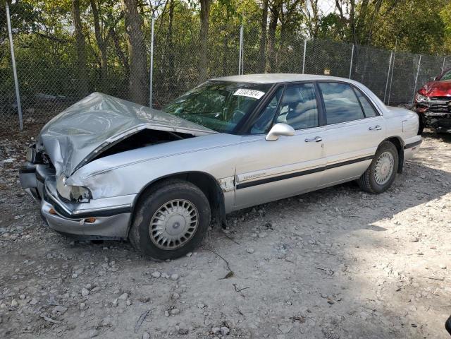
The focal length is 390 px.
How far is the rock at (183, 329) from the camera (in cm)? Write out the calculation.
Opposite edges: (176, 329), (189, 329)
Physical span ≈ 8.6 cm
Span in the image = 189 − 176 = 13 px
Depth = focal length × physical span ÷ span in the image = 390 × 8.6 ÷ 13 = 258.0 cm
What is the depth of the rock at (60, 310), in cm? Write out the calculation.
Opposite edges: (52, 309), (67, 310)
Physical span ≈ 10.2 cm
Span in the image = √((67 − 52)² + (310 − 309)²) = 15 px
Depth = focal length × physical span ÷ span in the image = 390 × 10.2 ÷ 15 = 265.2 cm
